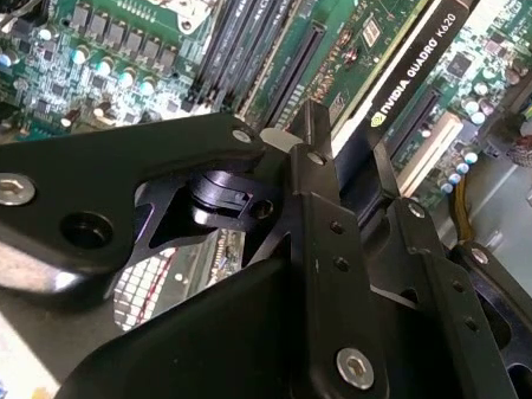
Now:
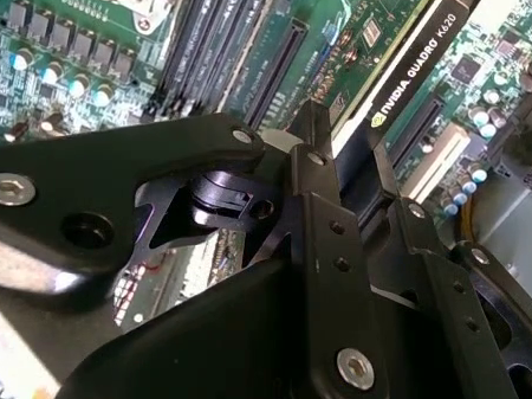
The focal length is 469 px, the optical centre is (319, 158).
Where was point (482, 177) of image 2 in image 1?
[474, 158]
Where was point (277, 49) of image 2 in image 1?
[299, 46]
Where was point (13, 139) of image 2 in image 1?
[69, 123]
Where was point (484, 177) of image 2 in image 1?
[475, 158]
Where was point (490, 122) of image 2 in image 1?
[479, 110]
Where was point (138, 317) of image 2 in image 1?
[181, 274]
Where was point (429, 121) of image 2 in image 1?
[428, 109]
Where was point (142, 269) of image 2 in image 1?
hidden
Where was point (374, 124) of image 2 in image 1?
moved
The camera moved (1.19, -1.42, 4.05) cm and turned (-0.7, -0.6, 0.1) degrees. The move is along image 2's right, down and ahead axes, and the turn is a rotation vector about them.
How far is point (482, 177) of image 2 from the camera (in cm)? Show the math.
Match in image 1: (474, 158)
Lens distortion: small
Corrected for the turn = (474, 158) rotated by (0.7, 0.6, -0.1) degrees = (479, 152)
Shift in y = 152 − 177 = -25 px
Pixels from centre = 152 − 158 = -6 px
Depth = (focal length × move down − pixels from centre × move ahead) ÷ shift = (469 × (-1.42) − (-6) × 4.05) ÷ (-25) = (-665.98 − (-24.3)) ÷ (-25) = -641.68 ÷ (-25) = 25.7 cm
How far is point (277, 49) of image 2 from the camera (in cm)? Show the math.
Match in image 1: (299, 46)
Lens distortion: small
Corrected for the turn = (299, 46) rotated by (0.7, 0.6, -0.1) degrees = (304, 40)
Shift in x = 304 − 277 = 27 px
Pixels from centre = 304 − 319 = -15 px
Depth = (focal length × move right − pixels from centre × move ahead) ÷ shift = (469 × 1.19 − (-15) × 4.05) ÷ 27 = (558.11 − (-60.75)) ÷ 27 = 618.86 ÷ 27 = 22.9 cm
